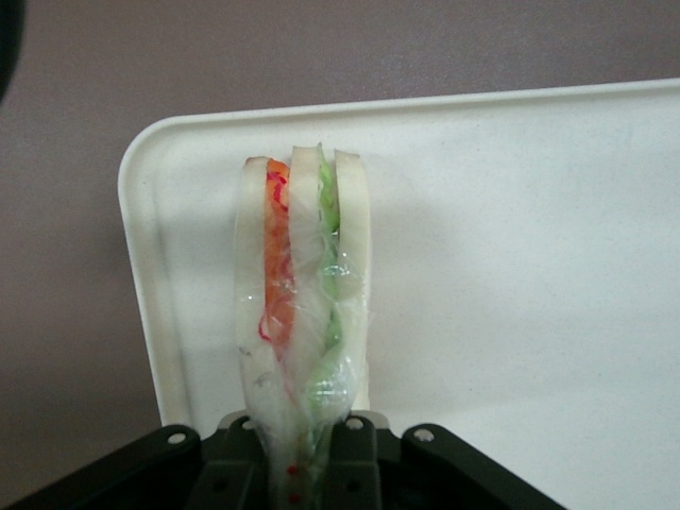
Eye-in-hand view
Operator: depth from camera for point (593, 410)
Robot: Approx. 21.3 cm
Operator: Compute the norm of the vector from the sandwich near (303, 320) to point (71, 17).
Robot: Approx. 17.9 cm
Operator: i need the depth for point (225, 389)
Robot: Approx. 21.9 cm
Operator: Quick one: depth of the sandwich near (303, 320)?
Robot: Approx. 12.1 cm
